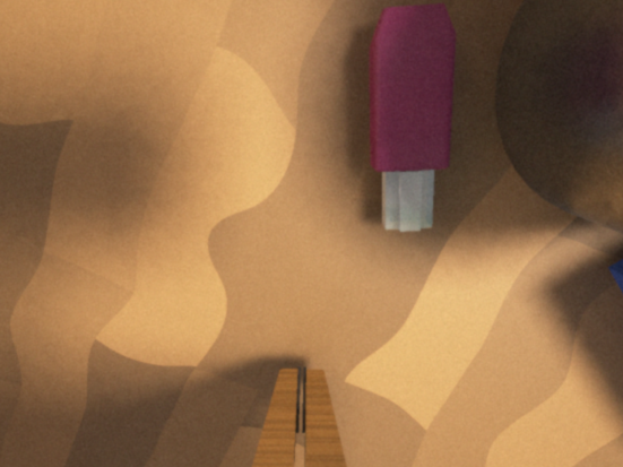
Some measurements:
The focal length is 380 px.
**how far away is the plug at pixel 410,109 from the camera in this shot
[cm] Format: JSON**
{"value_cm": 8.4}

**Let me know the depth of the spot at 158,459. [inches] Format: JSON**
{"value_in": 5.3}

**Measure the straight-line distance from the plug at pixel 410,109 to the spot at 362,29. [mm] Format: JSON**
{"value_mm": 25}

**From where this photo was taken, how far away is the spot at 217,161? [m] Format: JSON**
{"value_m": 0.104}

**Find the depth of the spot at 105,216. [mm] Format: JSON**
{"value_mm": 110}

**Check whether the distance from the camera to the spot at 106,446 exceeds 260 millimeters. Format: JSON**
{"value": false}

